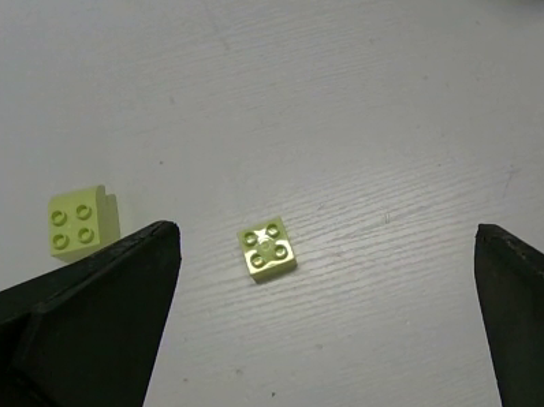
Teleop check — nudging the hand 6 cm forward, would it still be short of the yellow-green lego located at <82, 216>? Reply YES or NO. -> YES
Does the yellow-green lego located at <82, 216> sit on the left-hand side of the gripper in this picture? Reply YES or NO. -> YES
